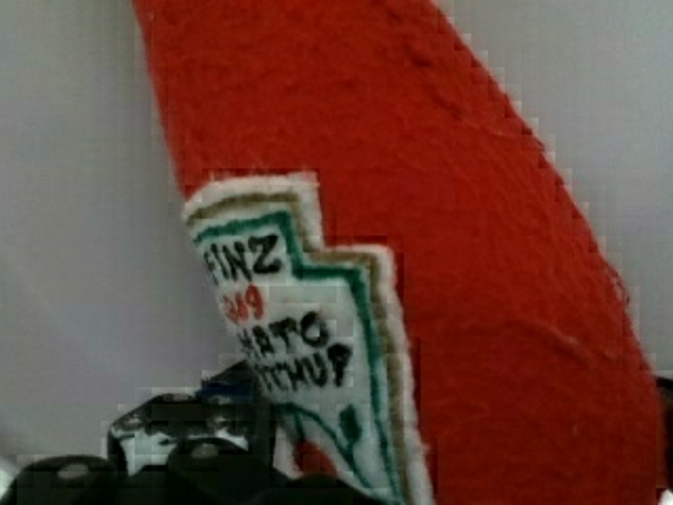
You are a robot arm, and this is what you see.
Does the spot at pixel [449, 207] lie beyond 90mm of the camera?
yes
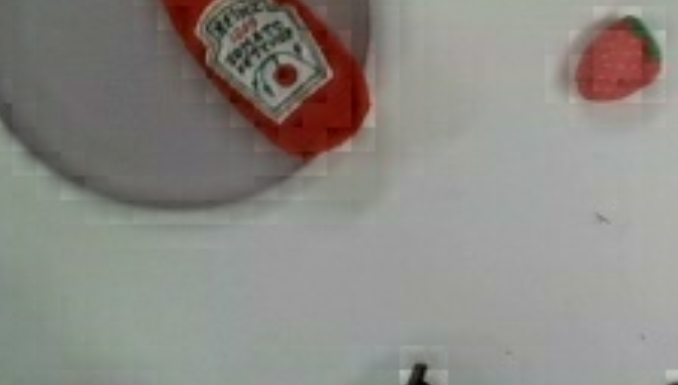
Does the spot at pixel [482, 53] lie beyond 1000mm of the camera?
no
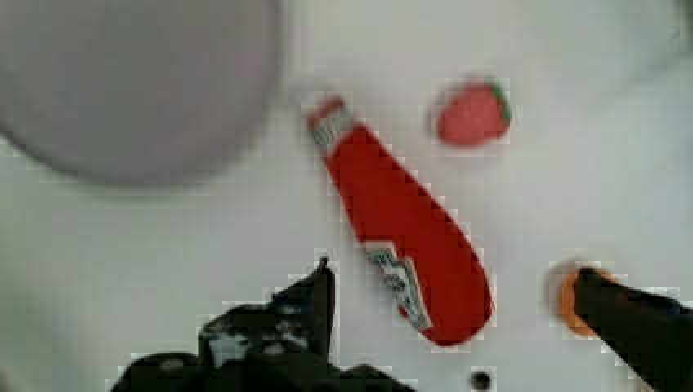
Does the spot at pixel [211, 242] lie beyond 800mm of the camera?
no
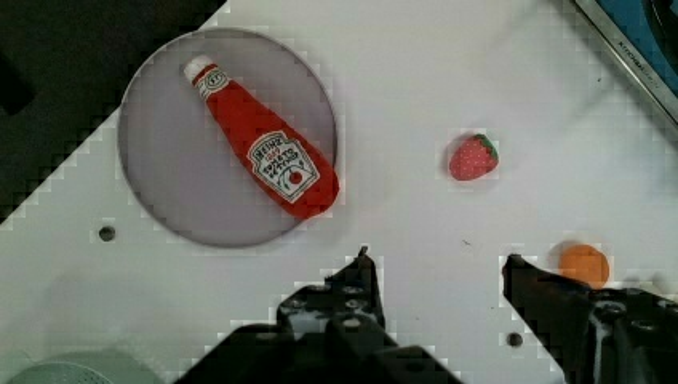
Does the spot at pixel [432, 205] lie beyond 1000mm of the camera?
no
